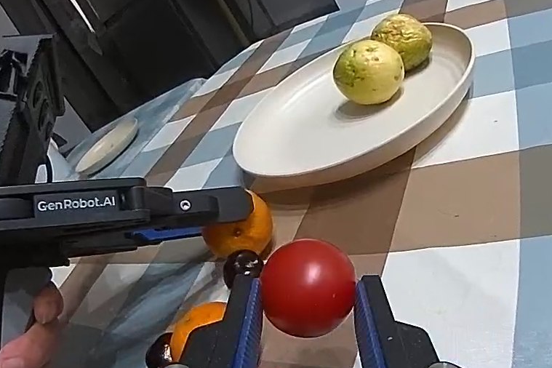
Operator: Suppose the image were accidentally flipped left-to-right. On which side of centre would the smooth yellow-green fruit at x=367, y=70 then be, left or right?
Robot: left
Operator: Reading the photo row by row from the bottom, which of the smooth yellow-green fruit at x=367, y=70 or the red tomato at x=307, y=281 would you reach first?
Robot: the red tomato
Operator: If this photo were converted to a disparity image with closer points shown lighter, which would be lighter, the smooth yellow-green fruit at x=367, y=70 or the red tomato at x=307, y=281?
Robot: the red tomato
Operator: Ranking the objects by how close they appear to the image's bottom edge, closest first, does the red tomato at x=307, y=281 rank above the smooth yellow-green fruit at x=367, y=70?
Robot: yes
